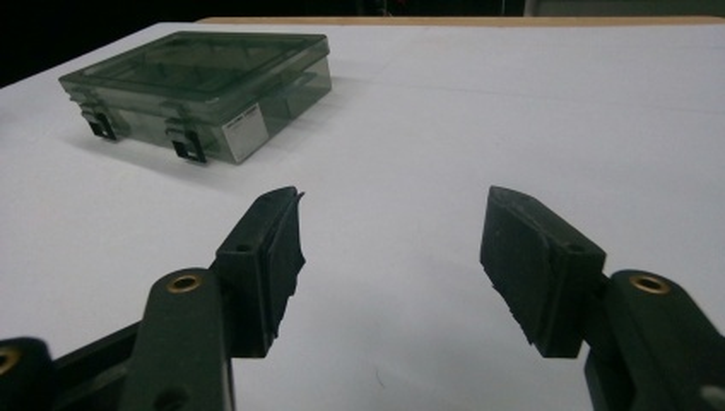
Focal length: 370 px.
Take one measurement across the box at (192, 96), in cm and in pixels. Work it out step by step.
Physical size: about 20.5 cm
Edge pixels: (68, 93), (316, 99)
Size in pixels = sqrt((316 - 68)^2 + (99 - 93)^2) = 248 px
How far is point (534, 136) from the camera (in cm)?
23.7
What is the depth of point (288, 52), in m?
0.284
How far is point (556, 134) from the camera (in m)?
0.235
